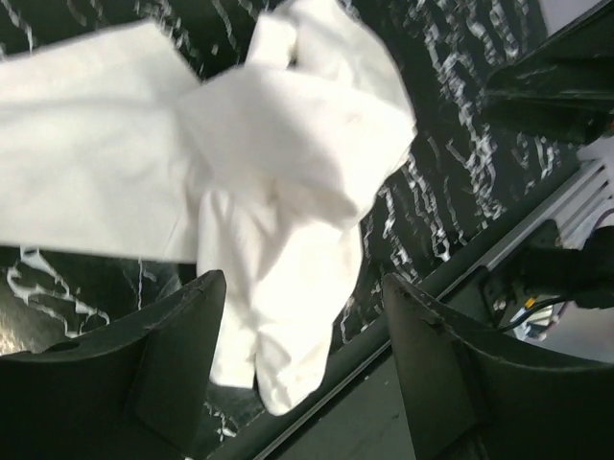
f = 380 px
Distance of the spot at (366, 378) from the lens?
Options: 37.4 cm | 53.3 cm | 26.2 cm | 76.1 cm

37.4 cm

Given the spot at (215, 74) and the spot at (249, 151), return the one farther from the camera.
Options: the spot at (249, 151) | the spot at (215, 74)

the spot at (215, 74)

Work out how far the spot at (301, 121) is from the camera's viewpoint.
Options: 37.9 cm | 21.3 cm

21.3 cm

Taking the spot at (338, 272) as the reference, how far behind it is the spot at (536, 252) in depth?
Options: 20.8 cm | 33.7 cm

20.8 cm

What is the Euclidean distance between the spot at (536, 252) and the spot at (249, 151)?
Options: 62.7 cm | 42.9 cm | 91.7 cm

42.9 cm

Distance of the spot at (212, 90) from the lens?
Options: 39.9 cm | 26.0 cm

26.0 cm

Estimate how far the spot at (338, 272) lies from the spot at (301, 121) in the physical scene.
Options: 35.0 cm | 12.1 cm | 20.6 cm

12.1 cm

